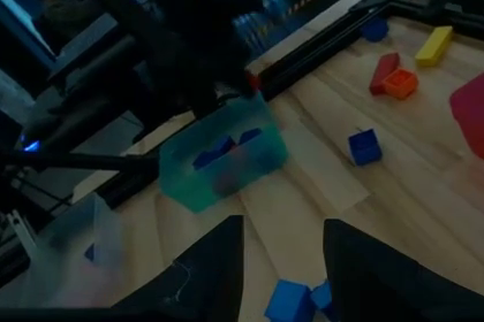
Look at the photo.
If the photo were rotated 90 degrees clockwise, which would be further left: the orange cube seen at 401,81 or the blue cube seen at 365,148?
the blue cube
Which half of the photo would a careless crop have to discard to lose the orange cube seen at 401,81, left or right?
right
